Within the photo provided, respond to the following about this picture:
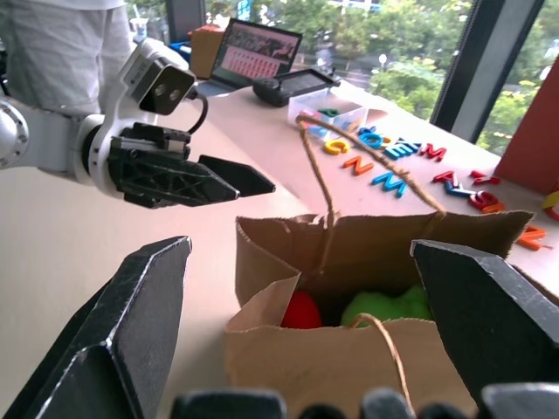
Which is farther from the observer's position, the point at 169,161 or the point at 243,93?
the point at 243,93

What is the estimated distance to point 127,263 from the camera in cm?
7.8

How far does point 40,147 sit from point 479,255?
304 millimetres

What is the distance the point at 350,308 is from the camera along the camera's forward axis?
0.28 m

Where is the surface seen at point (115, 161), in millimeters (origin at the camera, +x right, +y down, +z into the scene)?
(-116, -35, 249)

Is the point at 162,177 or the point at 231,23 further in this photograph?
the point at 231,23

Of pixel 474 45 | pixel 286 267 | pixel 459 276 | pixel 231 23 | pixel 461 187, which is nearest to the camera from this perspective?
pixel 459 276

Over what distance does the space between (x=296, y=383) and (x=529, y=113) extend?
1.711 feet

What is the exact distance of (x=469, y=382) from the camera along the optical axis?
0.248ft

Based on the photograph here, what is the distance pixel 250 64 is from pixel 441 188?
721 millimetres

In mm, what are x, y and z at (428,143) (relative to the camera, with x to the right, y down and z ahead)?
(297, -127, 664)

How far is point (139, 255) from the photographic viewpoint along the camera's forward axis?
8.1 cm

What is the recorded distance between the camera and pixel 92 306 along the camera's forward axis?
0.07 meters

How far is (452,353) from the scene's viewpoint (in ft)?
0.27

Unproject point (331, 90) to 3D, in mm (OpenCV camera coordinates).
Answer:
(128, -270, 780)

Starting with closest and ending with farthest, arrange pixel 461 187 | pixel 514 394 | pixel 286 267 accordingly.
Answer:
pixel 514 394 → pixel 286 267 → pixel 461 187

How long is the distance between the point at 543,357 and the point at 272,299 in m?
0.16

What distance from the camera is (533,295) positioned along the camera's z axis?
66mm

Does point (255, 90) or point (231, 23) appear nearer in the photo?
point (255, 90)

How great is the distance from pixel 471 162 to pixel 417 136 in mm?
122

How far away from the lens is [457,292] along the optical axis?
8.2 cm

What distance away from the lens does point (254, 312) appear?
212 millimetres

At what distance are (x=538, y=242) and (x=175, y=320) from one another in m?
0.52
